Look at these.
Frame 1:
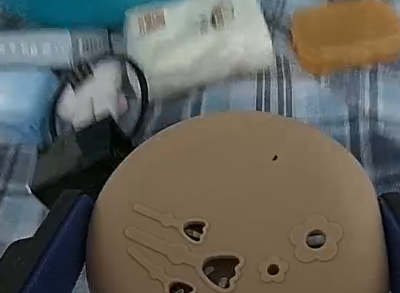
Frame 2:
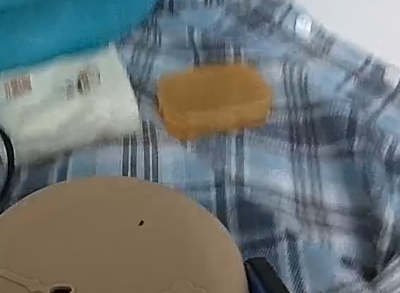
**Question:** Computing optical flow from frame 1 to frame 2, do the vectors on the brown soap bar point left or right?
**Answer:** Left.

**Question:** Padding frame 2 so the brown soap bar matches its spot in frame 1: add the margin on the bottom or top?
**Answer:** Bottom.

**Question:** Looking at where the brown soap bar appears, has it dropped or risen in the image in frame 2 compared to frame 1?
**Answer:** Dropped.

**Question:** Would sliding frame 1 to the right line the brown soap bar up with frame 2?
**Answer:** No.

